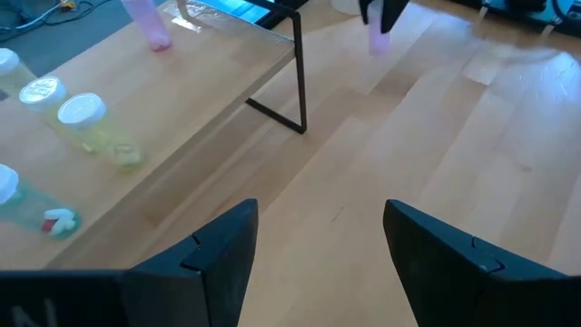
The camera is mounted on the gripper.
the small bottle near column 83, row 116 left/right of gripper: left
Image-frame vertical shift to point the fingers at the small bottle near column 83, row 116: up
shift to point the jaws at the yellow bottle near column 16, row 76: left: 23 cm / up: 4 cm
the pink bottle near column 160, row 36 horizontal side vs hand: left
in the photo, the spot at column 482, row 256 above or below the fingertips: below
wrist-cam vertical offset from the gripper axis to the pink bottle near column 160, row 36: up: 8 cm
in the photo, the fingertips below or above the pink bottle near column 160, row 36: below
